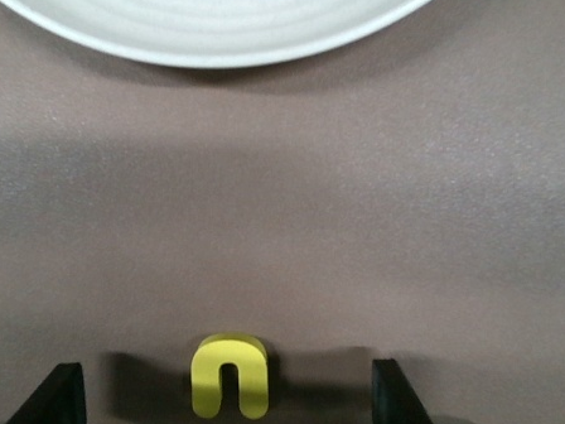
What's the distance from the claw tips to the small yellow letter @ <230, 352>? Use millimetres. 17
